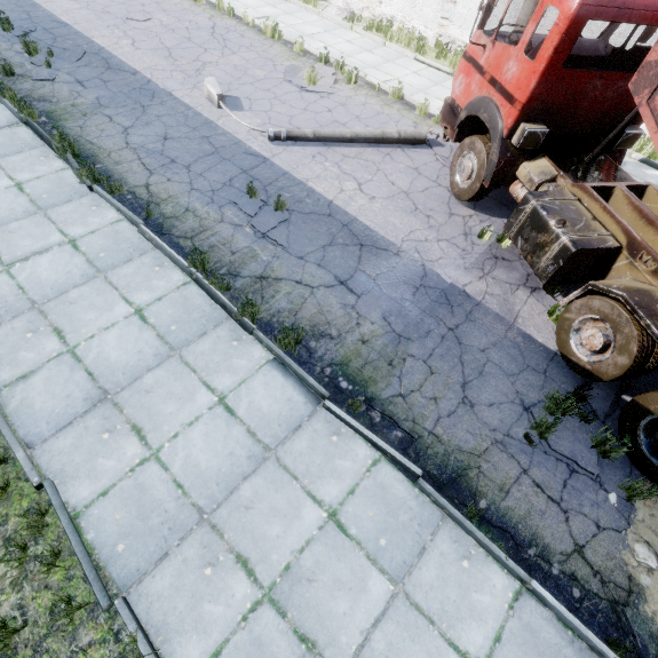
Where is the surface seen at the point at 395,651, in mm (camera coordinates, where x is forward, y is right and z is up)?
(3644, 651, -3194)

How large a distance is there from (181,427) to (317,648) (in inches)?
108

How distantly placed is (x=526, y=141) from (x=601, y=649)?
713cm

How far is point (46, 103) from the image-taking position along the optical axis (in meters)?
8.35

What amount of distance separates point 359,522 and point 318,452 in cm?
92

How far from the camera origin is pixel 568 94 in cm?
626

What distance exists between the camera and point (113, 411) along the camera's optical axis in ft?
14.9

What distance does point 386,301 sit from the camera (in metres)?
6.31

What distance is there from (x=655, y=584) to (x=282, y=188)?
830cm

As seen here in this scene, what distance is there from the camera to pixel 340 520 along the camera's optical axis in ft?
13.9

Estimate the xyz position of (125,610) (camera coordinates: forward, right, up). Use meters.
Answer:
(3.38, -1.93, -2.66)

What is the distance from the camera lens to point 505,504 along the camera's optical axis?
4643 millimetres

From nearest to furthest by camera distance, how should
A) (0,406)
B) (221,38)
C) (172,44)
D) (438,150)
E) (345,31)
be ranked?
1. (0,406)
2. (438,150)
3. (172,44)
4. (221,38)
5. (345,31)

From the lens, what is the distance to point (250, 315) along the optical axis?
5557 mm

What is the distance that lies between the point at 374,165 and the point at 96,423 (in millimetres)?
7755

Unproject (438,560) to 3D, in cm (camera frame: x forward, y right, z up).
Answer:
(417, 123, -261)

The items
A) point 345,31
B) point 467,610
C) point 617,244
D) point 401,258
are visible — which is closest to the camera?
point 467,610

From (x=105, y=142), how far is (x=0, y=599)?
26.8ft

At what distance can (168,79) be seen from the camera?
984 centimetres

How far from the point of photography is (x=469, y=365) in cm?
579

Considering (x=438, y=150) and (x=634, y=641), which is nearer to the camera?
(x=634, y=641)

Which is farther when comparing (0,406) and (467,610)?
(0,406)

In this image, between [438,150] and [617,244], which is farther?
[438,150]
